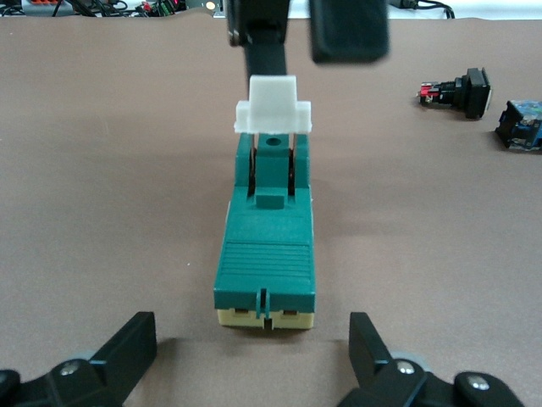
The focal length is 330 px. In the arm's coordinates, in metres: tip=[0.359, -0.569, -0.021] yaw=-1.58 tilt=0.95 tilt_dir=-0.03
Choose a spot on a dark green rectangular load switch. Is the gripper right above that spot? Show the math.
Dark green rectangular load switch: at (267, 242)
Spot straight below the gripper: (253, 331)
Gap right in the picture: about 0.007 m
Gap up in the picture: about 0.021 m
Picture right, in the arm's axes = (cos(yaw), sin(yaw)) = (cos(-1.58), sin(-1.58)) = (-0.009, -1.000)
Picture up, in the arm's axes = (-sin(yaw), cos(yaw)) = (1.000, -0.009)
Move = gap right * picture right + gap up * picture up = 0.007 * (-0.009, -1.000) + 0.021 * (1.000, -0.009) = (0.021, -0.007) m
Target = tip + move = (0.359, -0.569) + (0.021, -0.007) = (0.380, -0.576) m
Length of the move = sqrt(0.021^2 + (-0.007)^2) = 0.022 m
Lined up (within 0.02 m)? 0.022 >= 0.02, so no
